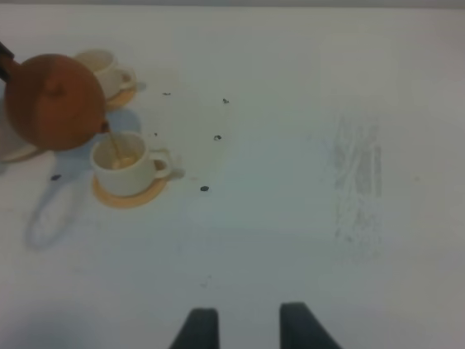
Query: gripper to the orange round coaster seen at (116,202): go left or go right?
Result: left
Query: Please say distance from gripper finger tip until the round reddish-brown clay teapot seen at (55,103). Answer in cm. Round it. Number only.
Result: 34
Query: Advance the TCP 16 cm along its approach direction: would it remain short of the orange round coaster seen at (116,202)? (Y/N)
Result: Y
